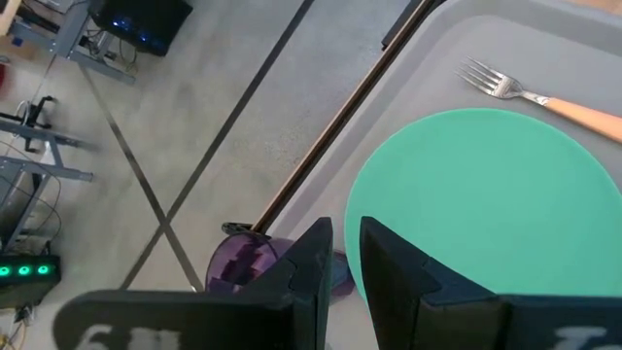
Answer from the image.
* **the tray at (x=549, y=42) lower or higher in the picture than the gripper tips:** higher
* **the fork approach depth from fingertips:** 24.9 cm
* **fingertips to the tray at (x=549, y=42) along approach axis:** 24.7 cm
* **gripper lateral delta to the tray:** right by 22.8 cm
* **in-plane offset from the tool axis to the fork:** right by 18.7 cm / up by 3.4 cm
